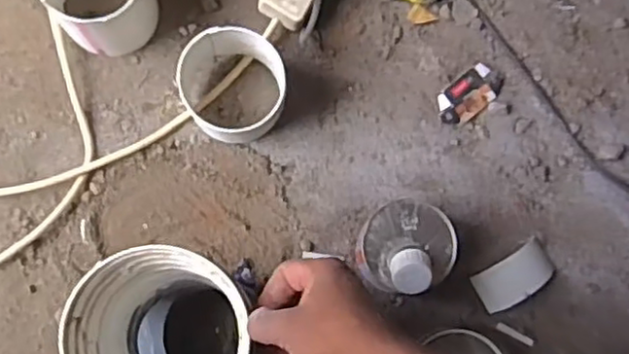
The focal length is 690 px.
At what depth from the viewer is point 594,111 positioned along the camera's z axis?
0.868m

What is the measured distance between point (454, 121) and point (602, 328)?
30.8cm

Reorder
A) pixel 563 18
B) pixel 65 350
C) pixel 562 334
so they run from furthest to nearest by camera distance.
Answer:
1. pixel 563 18
2. pixel 562 334
3. pixel 65 350

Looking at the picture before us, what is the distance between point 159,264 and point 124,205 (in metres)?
0.317

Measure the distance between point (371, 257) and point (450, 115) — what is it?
0.730ft

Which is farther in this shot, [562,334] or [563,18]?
[563,18]

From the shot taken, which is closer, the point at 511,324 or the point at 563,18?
the point at 511,324

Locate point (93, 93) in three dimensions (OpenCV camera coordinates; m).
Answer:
(-0.262, -0.098, 0.851)

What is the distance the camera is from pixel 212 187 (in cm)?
82.7

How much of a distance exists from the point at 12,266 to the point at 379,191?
0.432 meters

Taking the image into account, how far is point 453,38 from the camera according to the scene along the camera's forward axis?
0.874 metres

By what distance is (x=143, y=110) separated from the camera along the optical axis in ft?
2.785

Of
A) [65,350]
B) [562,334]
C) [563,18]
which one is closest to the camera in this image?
[65,350]

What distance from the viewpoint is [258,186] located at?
2.709ft

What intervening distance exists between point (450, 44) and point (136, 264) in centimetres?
51.7

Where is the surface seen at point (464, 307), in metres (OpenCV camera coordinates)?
(0.178, 0.155, 0.797)

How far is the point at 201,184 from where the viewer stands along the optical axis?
828 mm

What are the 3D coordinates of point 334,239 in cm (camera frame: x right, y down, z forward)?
(2.5, 7.5, 81.2)

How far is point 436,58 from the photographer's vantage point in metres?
0.866

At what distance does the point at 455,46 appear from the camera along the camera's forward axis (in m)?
0.871

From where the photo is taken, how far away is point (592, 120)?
2.831 feet

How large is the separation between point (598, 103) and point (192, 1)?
1.722 ft
